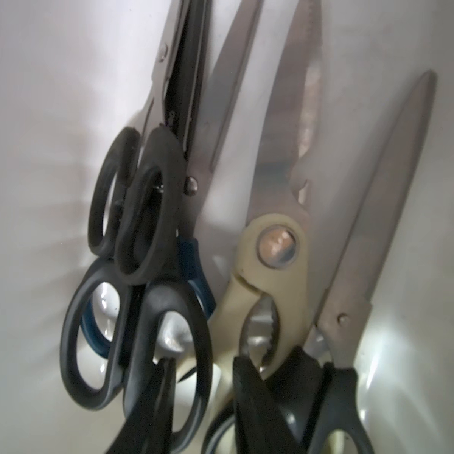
If this photo were mirrored horizontally, would the black handle near (140, 338) appear to the right or left of the cream handle near (290, 291)?
right
Sweeping a vertical line from the image's left edge toward its right, would it reach the black handle near (140, 338) before the cream handle near (290, 291)?
yes
